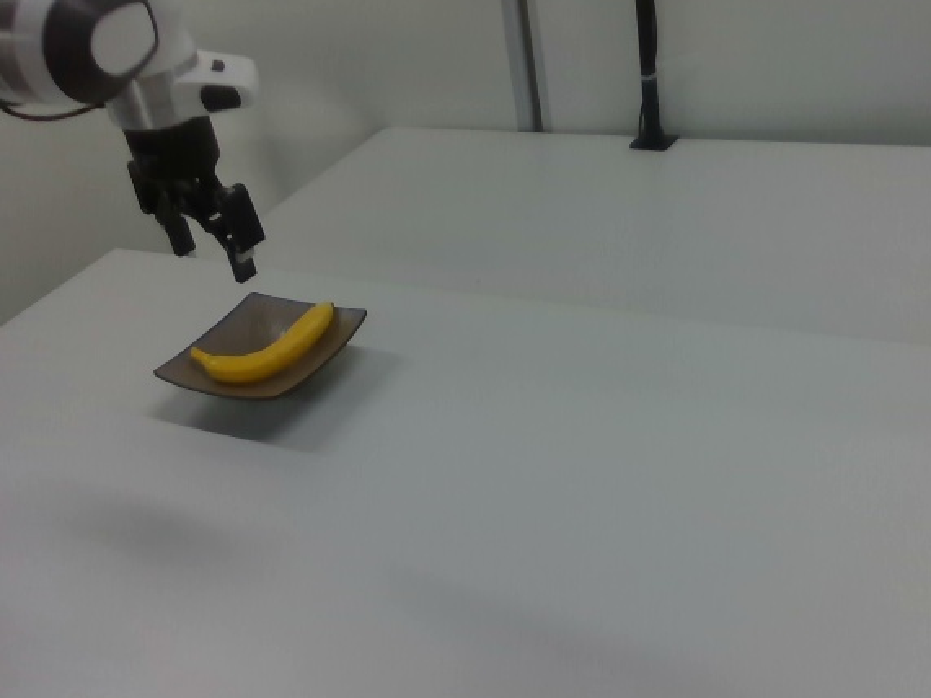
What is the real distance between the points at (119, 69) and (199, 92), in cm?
10.0
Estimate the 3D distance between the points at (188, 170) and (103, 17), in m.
0.180
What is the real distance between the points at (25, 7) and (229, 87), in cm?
17.7
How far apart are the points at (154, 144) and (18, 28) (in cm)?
16.9
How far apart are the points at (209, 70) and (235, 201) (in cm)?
11.5
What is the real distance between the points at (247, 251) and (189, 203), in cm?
6.8
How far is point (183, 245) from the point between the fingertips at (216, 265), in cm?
4.5
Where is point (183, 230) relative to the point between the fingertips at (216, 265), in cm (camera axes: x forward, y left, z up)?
0.9, 3.5, 3.5
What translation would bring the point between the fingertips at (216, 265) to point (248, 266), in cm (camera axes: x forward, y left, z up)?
-3.9, -4.3, -0.5
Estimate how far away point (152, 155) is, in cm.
86.8
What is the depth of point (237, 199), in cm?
89.4
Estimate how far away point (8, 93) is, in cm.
74.8
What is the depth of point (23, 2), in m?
0.703
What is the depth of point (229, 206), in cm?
88.8
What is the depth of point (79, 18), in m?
0.710
